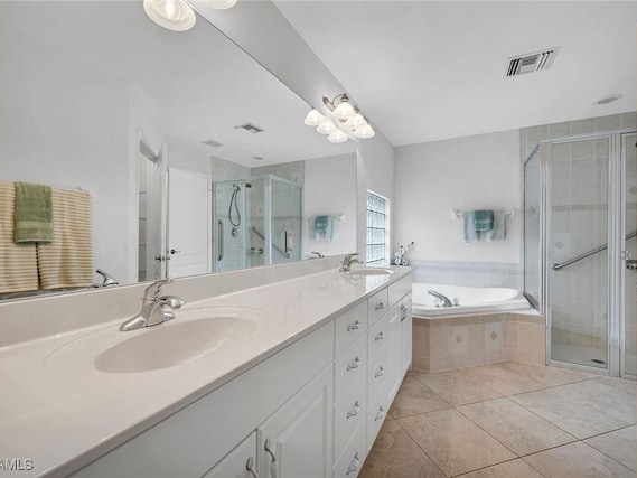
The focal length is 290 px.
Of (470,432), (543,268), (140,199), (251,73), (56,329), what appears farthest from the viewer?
(543,268)

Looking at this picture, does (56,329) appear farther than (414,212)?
No

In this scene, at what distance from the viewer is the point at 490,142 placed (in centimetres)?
344

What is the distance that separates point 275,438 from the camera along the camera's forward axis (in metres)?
0.69

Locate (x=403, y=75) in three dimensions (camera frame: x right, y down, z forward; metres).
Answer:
(0.64, -1.23, 2.22)

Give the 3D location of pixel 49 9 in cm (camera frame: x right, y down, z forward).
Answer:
(-67, -57, 72)

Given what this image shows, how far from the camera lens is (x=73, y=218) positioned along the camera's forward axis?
75cm

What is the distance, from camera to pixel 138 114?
3.10 ft

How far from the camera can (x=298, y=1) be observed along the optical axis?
5.02 ft

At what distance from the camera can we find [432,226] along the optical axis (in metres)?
3.72

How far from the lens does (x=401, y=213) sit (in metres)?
3.89

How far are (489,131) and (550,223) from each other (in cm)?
127

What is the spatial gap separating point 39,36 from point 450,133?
3629mm

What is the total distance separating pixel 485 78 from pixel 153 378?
2785 mm

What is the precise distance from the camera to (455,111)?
9.39 feet

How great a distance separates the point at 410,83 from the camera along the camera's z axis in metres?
2.33

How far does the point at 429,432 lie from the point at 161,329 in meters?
1.63

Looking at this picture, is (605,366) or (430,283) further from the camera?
(430,283)

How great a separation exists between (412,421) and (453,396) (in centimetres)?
47

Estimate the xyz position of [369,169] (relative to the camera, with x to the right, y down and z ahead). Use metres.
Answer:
(0.50, -0.68, 2.89)

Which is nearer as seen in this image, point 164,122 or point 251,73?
point 164,122

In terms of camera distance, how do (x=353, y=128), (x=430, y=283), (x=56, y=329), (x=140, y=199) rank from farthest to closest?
(x=430, y=283), (x=353, y=128), (x=140, y=199), (x=56, y=329)

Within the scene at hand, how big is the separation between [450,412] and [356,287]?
46.4 inches
